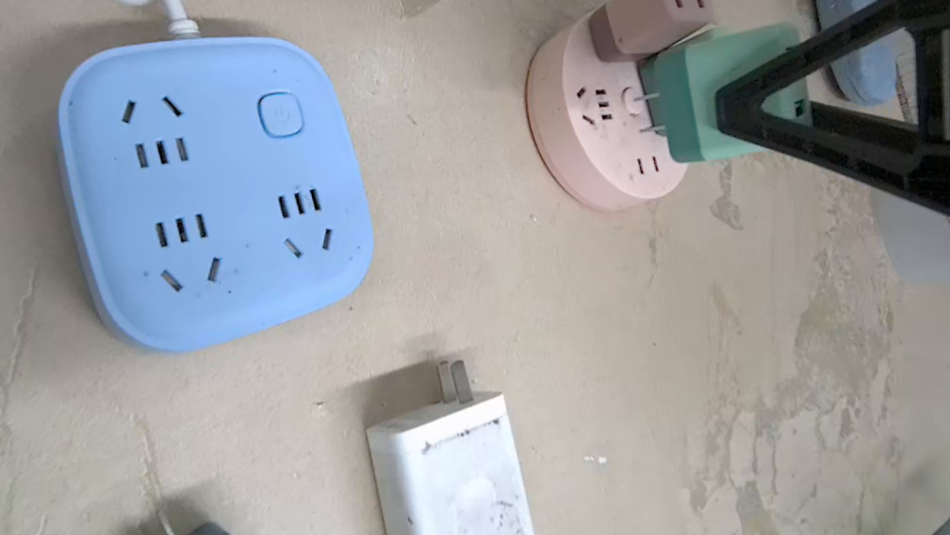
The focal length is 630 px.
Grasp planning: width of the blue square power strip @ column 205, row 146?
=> Approx. 9.7cm
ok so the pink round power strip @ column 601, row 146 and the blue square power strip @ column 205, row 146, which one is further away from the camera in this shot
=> The pink round power strip
